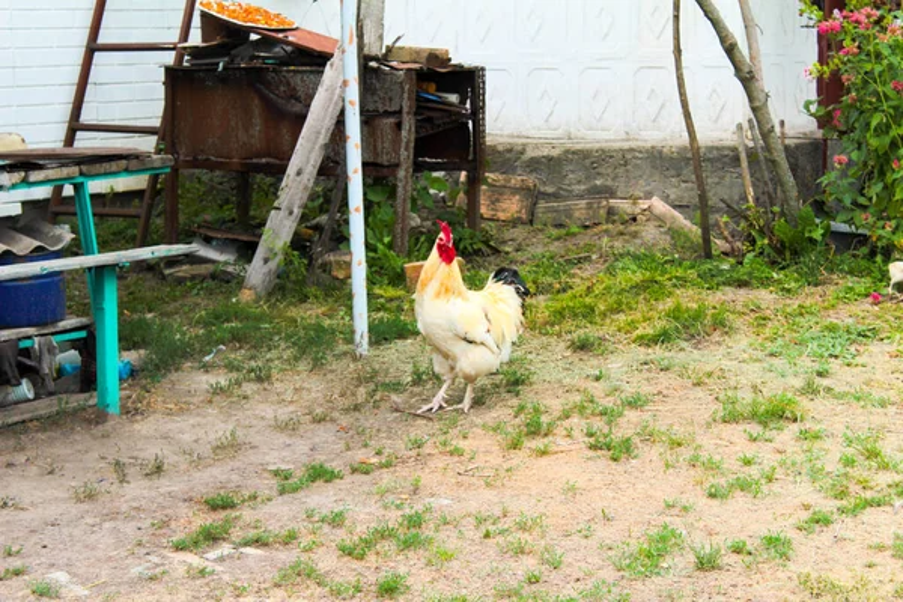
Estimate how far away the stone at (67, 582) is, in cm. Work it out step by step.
Endpoints: (44, 575), (90, 594)
True span ≈ 18.1 cm
Apparent span = sqrt((90 - 44)^2 + (594 - 575)^2) = 50 px
Focal length ≈ 1240 px
Depth = focal length * true span / apparent span = 1240 * 18.1 / 50 = 448.9 cm
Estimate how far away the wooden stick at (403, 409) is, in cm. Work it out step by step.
Endpoints: (389, 398), (434, 420)
True span ≈ 27.3 cm
Apparent span = sqrt((434 - 389)^2 + (420 - 398)^2) = 50 px
Depth = focal length * true span / apparent span = 1240 * 27.3 / 50 = 677.0 cm
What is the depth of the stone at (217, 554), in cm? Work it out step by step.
Endpoints: (205, 559), (235, 548)
True span ≈ 12.3 cm
Apparent span = sqrt((235 - 205)^2 + (559 - 548)^2) = 32 px
Depth = focal length * true span / apparent span = 1240 * 12.3 / 32 = 476.6 cm
